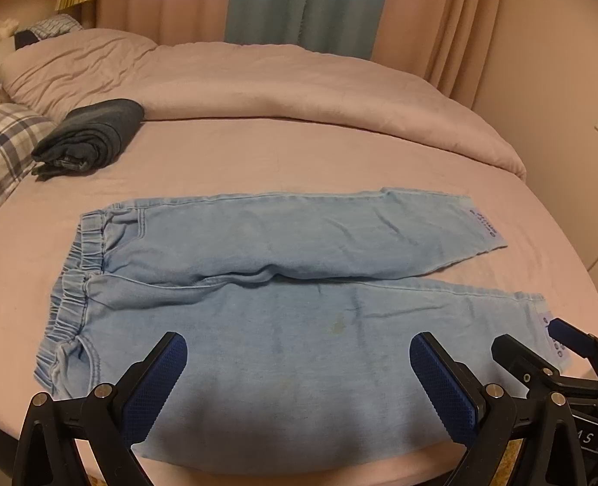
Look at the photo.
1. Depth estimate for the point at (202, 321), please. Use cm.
~23.1 centimeters
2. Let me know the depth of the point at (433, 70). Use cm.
~106.1 centimeters
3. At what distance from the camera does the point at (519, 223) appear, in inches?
~18.3 inches
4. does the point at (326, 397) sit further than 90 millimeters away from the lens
yes
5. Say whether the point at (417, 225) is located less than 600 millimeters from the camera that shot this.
yes
